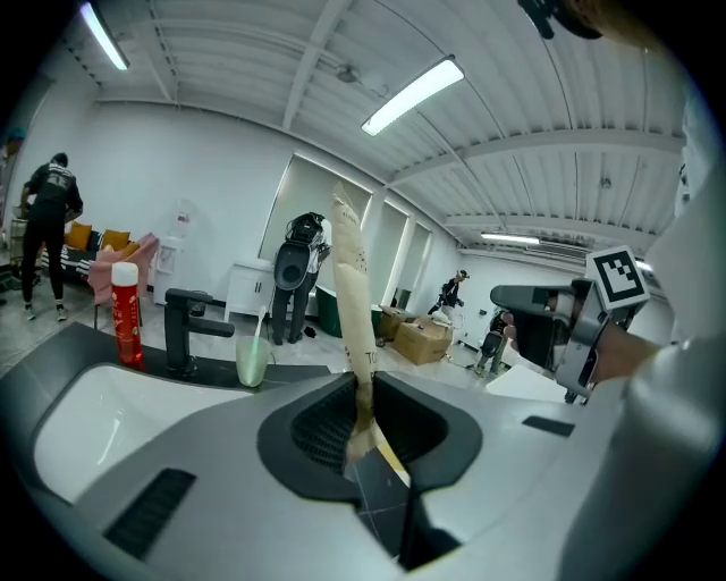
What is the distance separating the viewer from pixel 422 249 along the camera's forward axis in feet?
13.555

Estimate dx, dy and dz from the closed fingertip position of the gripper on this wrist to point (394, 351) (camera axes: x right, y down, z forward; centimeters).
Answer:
(46.7, 92.7, 256.9)

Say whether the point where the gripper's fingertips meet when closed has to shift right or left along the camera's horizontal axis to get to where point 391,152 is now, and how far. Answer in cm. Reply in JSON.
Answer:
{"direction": "right", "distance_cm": 40.6}

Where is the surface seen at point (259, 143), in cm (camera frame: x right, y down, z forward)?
(-155.4, -217.1, 182.4)

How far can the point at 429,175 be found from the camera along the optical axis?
2.477 metres

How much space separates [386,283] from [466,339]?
2.963 meters

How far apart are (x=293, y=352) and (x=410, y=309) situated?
3.241 metres

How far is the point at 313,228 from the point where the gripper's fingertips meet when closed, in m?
1.802

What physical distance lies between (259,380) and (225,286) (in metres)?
2.535

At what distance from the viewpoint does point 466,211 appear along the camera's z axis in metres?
3.157

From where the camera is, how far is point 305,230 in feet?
5.442

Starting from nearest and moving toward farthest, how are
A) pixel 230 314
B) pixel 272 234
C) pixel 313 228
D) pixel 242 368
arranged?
pixel 242 368, pixel 313 228, pixel 230 314, pixel 272 234

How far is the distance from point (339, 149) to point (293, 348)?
9.754 ft

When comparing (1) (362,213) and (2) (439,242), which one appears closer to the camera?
(1) (362,213)

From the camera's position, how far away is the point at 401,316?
9.903ft

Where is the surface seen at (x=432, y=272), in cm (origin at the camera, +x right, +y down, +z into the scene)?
(179.4, -47.5, 435.6)

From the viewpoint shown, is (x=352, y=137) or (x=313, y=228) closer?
(x=313, y=228)

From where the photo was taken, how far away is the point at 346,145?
227.1cm

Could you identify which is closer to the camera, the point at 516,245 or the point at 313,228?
the point at 313,228

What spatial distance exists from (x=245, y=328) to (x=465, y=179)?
3.786 metres

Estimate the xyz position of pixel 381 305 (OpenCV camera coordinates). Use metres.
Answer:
(0.350, 0.313, 3.550)

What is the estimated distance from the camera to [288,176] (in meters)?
2.258

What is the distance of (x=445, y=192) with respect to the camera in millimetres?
2797

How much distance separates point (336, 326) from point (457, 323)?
3.542 metres

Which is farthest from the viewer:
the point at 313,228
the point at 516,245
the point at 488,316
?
the point at 488,316

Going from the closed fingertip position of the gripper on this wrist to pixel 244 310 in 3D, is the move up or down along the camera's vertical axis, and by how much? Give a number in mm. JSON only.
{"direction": "down", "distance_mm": 189}

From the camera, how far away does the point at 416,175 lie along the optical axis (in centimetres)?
234.1
